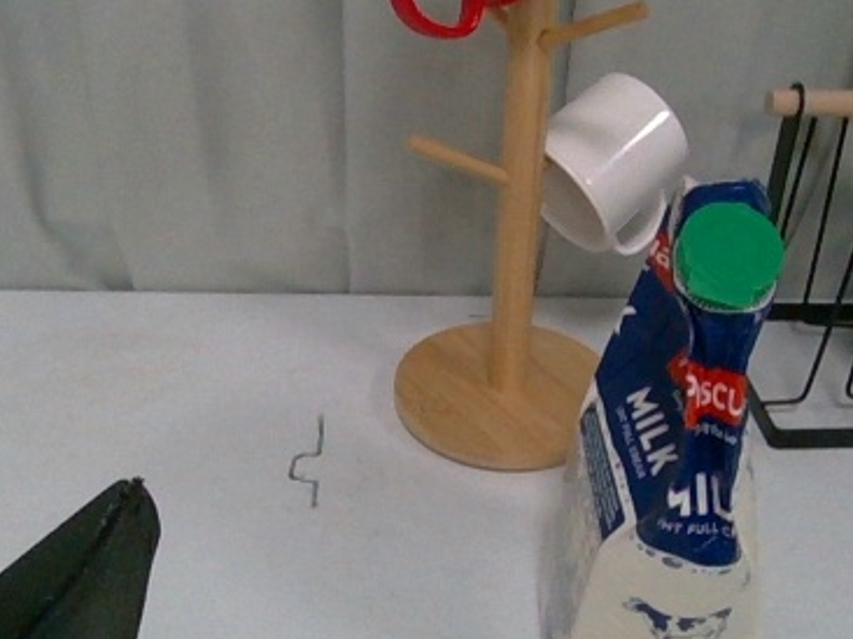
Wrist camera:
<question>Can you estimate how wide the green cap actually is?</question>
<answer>The green cap is approximately 30 mm in width.</answer>
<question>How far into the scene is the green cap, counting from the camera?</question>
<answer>The green cap has a depth from the camera of 269 mm.</answer>
